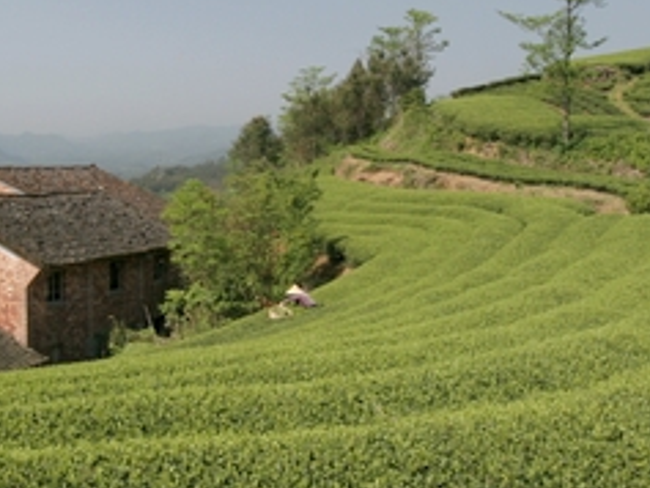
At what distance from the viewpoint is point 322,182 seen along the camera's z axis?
1744 inches

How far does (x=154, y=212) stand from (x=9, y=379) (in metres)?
20.2

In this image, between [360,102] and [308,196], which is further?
[360,102]

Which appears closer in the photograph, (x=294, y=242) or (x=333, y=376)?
(x=333, y=376)

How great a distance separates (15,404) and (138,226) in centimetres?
2034

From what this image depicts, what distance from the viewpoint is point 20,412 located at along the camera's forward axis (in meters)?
9.29

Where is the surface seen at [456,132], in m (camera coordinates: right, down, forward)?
(7.54, -6.64, 46.38)

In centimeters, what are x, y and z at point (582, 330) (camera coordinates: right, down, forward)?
(432, 141, 1392)

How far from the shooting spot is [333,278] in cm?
2874

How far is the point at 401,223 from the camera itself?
107ft

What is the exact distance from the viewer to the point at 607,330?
12962mm

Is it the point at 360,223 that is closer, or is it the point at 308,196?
the point at 308,196

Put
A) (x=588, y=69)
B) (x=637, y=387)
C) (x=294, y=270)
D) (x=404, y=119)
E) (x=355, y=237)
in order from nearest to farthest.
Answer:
(x=637, y=387) < (x=294, y=270) < (x=355, y=237) < (x=404, y=119) < (x=588, y=69)

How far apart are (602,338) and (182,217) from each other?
16.4 metres

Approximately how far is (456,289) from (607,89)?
45636 millimetres

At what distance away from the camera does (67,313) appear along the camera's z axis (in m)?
25.8

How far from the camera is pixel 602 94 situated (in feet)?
191

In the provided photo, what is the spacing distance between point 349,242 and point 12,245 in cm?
1224

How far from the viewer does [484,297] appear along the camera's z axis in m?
18.5

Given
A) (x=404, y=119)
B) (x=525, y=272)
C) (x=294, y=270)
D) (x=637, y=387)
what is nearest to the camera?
(x=637, y=387)

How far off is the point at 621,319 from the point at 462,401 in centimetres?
582

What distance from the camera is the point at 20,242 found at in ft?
81.0

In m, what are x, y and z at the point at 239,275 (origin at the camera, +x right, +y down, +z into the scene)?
(-2.83, 0.95, 25.53)
